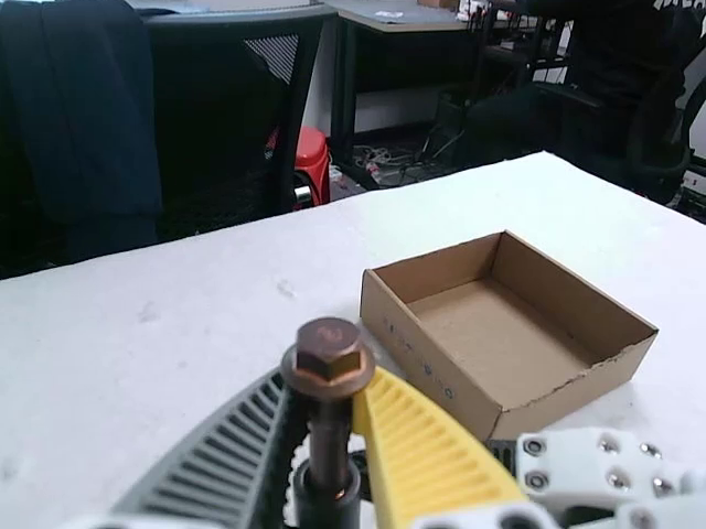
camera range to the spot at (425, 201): 75.4 cm
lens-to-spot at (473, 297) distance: 55.7 cm
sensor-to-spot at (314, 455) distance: 12.9 cm
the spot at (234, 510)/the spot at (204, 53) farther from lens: the spot at (204, 53)
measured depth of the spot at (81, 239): 69.7 cm
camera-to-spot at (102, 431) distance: 39.0 cm
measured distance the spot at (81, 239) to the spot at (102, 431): 39.5 cm
